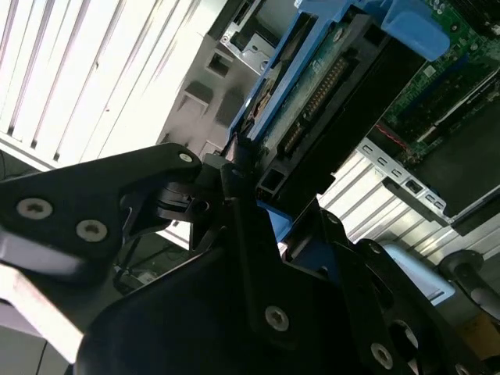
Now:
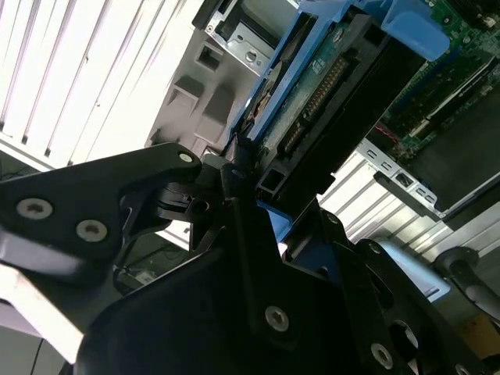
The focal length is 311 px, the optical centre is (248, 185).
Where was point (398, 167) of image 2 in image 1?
[408, 174]
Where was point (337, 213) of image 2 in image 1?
[343, 217]
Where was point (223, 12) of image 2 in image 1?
[238, 23]
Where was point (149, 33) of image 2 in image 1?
[159, 39]
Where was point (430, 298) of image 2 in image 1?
[433, 301]
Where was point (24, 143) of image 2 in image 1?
[33, 147]
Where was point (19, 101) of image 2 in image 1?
[29, 106]
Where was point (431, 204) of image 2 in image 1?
[440, 210]
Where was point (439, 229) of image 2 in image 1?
[444, 232]
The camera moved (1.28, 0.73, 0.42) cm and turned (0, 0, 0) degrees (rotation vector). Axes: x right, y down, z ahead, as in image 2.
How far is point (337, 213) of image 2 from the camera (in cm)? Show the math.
Match in image 1: (343, 217)
Lens distortion: small
With the camera's turn undone = (343, 217) rotated by (0, 0, 0) degrees = (343, 217)
Disparity in x = 343 - 337 = 6 px, too small to triangulate
Estimated depth ≈ 56.6 cm
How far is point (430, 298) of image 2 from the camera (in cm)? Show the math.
Match in image 1: (433, 301)
Lens distortion: small
With the camera's turn undone = (433, 301) rotated by (0, 0, 0) degrees = (433, 301)
Disparity in x = 433 - 430 = 3 px, too small to triangulate
Estimated depth ≈ 63.4 cm
